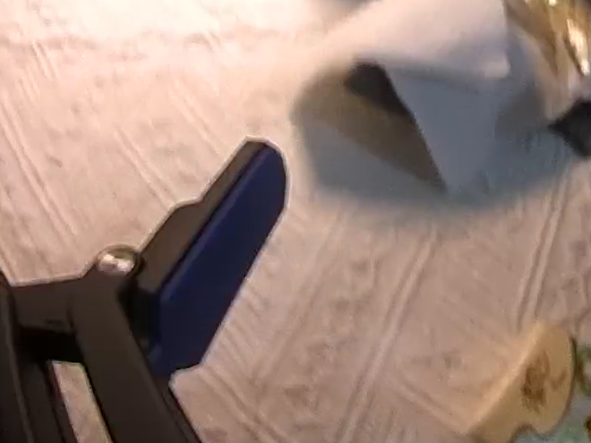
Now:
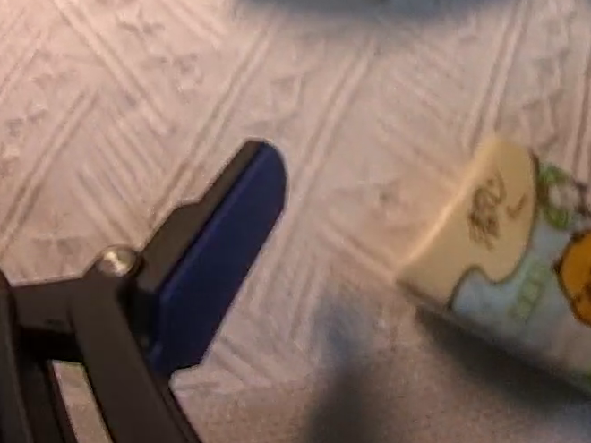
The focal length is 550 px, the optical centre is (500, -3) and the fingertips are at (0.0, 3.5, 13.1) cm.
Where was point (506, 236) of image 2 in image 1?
[550, 402]
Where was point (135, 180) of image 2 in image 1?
[236, 347]
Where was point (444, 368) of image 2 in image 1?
out of view
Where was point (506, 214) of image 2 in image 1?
[550, 385]
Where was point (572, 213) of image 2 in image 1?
out of view
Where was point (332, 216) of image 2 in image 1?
[407, 378]
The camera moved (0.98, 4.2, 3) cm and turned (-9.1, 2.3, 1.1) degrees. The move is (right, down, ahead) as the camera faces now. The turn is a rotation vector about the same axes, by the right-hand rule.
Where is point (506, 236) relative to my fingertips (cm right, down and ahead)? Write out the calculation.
Same point in image 1: (550, 402)
Lens distortion: too large to triangulate
Estimated depth ≈ 11.5 cm
Right of the camera ≈ 0.1 cm
Down from the camera ≈ 5.4 cm
Offset = (right, down, depth) - fingertips = (0.1, 5.4, 11.5) - (0.0, 3.5, 13.1) = (0.1, 1.9, -1.6) cm
Between the fingers? maybe
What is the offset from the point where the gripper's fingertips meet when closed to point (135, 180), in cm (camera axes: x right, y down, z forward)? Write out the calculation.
Same point in image 1: (236, 347)
Lens distortion: too large to triangulate
Estimated depth ≈ 12.1 cm
Right of the camera ≈ -10.1 cm
Down from the camera ≈ 5.0 cm
Offset = (right, down, depth) - fingertips = (-10.1, 5.0, 12.1) - (0.0, 3.5, 13.1) = (-10.1, 1.5, -1.0) cm
Between the fingers? no
